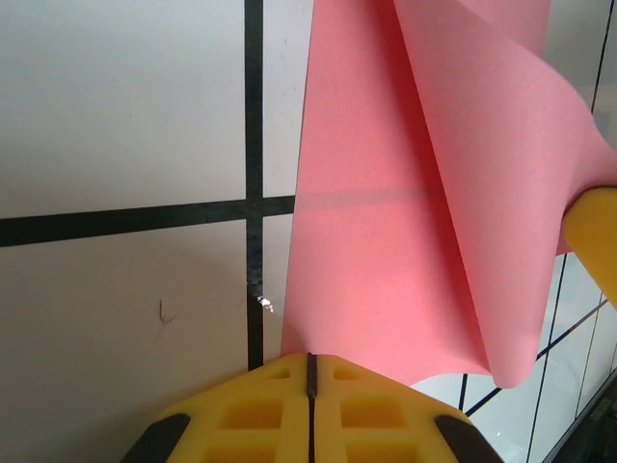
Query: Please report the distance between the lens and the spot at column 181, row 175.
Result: ~2.6 inches
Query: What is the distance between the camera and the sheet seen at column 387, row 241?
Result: ~4.1 inches
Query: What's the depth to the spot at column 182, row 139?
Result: ~2.6 inches
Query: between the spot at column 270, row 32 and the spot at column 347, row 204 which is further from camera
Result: the spot at column 347, row 204
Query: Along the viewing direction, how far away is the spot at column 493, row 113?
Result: ~3.2 inches
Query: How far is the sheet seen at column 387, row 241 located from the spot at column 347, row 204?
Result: ~0.7 inches
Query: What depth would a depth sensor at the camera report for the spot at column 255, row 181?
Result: ~3.0 inches
